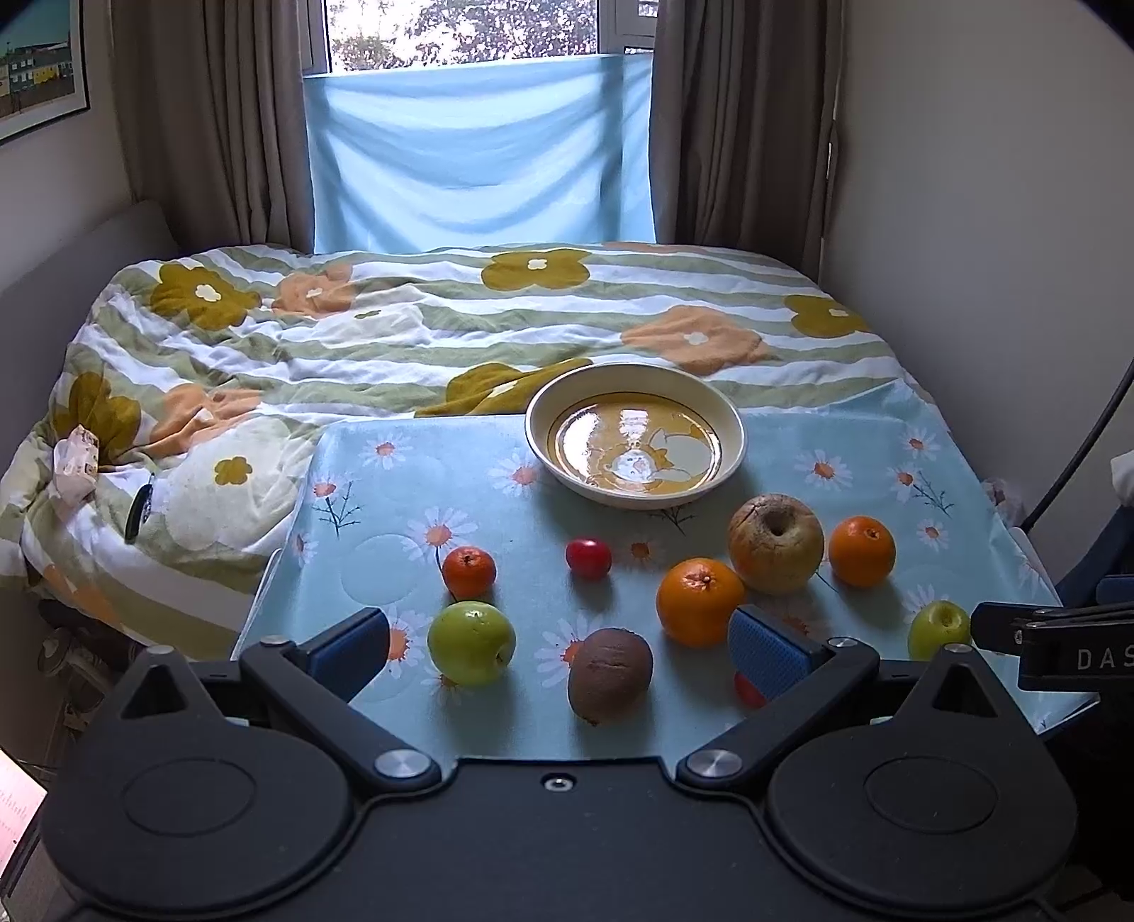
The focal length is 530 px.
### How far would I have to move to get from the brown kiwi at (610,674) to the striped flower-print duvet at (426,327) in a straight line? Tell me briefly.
93.1 centimetres or so.

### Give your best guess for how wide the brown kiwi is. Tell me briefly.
Around 4.9 centimetres, I'd say.

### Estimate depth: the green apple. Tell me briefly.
Somewhere near 30.3 centimetres.

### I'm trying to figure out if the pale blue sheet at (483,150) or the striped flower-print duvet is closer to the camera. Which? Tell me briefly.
The striped flower-print duvet is in front.

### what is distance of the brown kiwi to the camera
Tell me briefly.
Maybe 29.6 centimetres.

